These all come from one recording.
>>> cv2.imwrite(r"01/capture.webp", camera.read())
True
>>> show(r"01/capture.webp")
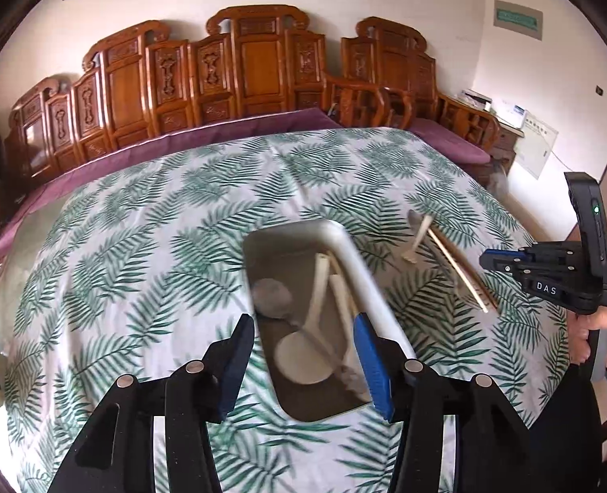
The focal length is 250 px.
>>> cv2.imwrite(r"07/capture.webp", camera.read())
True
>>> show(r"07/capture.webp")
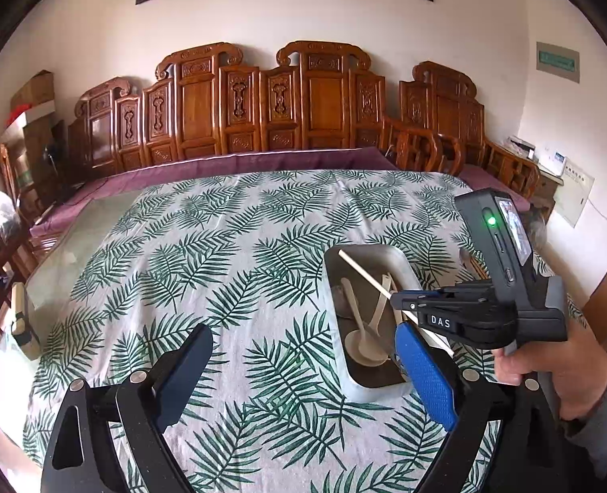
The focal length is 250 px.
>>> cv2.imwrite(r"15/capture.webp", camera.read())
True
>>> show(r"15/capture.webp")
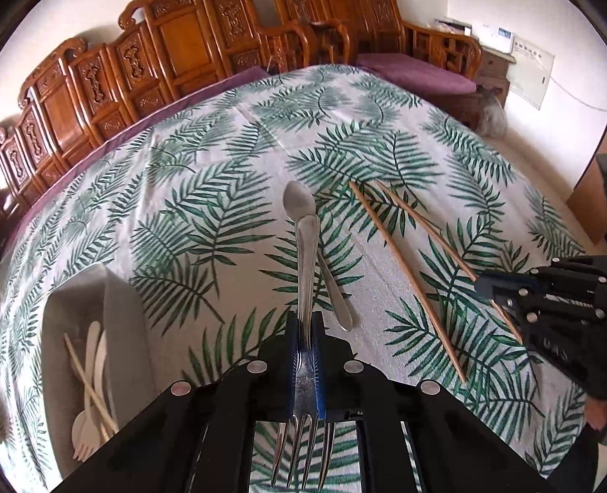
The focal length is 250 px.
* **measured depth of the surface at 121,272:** 21.8 cm.
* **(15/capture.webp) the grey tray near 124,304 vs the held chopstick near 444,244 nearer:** The grey tray.
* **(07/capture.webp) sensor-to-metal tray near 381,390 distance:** 19.5 cm.
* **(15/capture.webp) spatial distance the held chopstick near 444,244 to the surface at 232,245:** 19.1 cm.
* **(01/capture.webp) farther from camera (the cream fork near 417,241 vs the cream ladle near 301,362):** The cream fork.
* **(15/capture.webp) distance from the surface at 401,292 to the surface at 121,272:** 28.0 cm.
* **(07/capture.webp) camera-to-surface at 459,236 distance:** 47.6 cm.
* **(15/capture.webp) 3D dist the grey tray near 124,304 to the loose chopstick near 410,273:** 23.4 cm.
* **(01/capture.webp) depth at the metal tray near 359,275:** 26.0 cm.
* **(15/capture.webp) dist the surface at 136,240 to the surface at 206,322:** 14.9 cm.
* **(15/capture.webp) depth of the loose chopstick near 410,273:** 18.1 cm.
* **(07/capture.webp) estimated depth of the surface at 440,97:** 116.6 cm.
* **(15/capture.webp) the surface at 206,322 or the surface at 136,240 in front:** The surface at 206,322.
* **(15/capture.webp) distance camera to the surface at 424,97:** 68.1 cm.
